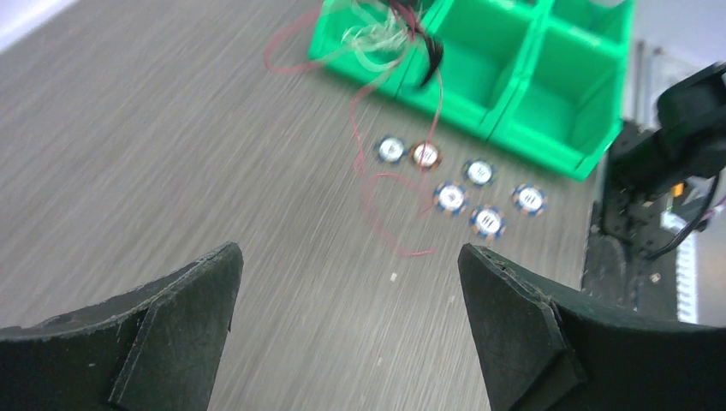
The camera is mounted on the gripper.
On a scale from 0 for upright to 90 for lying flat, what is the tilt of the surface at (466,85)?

90 deg

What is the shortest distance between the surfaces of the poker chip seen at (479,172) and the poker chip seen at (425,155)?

1 in

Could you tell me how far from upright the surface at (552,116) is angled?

89 deg

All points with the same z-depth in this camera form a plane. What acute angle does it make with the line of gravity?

61 deg

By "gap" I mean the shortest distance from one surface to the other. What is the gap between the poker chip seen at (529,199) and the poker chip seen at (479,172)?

1 in

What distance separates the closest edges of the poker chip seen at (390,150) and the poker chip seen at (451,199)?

2 in

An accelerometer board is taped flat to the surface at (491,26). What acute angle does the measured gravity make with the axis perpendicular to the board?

87 deg

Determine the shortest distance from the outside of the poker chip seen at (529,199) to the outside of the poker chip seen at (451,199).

2 in

